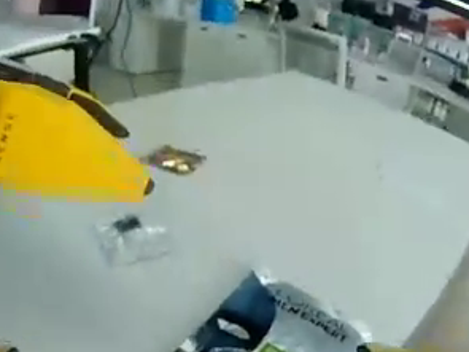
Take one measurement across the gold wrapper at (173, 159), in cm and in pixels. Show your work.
True size ≈ 6.8 cm
Opposite edges: (148, 153), (199, 166)
Size in pixels = √((199 - 148)² + (166 - 153)²) = 53 px
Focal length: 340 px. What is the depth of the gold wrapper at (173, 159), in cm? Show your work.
Distance from the camera = focal length × true size / size in pixels = 340 × 6.8 / 53 = 43.6 cm
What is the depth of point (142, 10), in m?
3.195
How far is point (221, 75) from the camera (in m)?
2.652
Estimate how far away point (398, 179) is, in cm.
44.7
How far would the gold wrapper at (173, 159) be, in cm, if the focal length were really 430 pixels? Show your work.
Distance from the camera = focal length × true size / size in pixels = 430 × 6.8 / 53 = 55.2 cm
